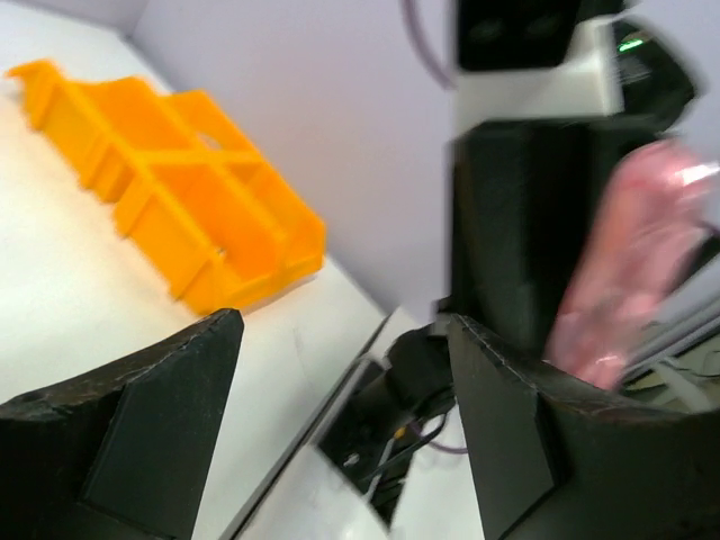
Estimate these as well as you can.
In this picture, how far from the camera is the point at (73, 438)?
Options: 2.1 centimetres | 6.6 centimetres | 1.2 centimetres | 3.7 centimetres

6.6 centimetres

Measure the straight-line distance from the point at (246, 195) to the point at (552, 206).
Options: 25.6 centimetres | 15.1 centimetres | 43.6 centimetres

43.6 centimetres

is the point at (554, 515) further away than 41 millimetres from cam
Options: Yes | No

Yes

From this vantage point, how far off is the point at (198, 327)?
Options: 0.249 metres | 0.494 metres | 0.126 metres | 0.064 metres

0.126 metres

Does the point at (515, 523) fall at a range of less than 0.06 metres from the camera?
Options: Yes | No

No

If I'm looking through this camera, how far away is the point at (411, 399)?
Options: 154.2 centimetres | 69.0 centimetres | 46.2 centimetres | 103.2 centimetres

46.2 centimetres

